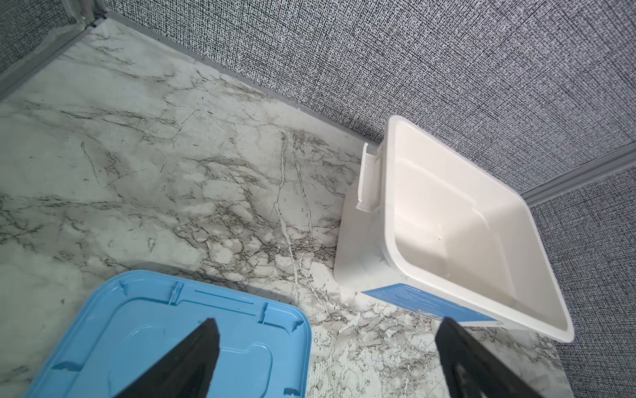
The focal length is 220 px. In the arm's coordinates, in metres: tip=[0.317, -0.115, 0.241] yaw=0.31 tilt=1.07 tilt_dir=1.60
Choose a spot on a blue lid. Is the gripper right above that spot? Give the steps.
Blue lid: at (146, 308)
Where the gripper would land: (240, 342)
Gap right in the image: about -0.104 m
Gap up in the image: about 0.030 m
Image right, in the arm's axes = (cos(yaw), sin(yaw)) = (cos(0.31), sin(0.31)) = (0.952, 0.305)
Image up, in the arm's axes = (-sin(yaw), cos(yaw)) = (-0.305, 0.952)
Move = gap right * image right + gap up * image up = -0.104 * (0.952, 0.305) + 0.030 * (-0.305, 0.952) = (-0.108, -0.003) m
Goal = tip + move = (0.317, -0.115) + (-0.108, -0.003) = (0.209, -0.118) m
Length of the move = sqrt((-0.108)^2 + (-0.003)^2) = 0.108 m
Lined up (within 0.02 m)? 0.108 >= 0.02, so no
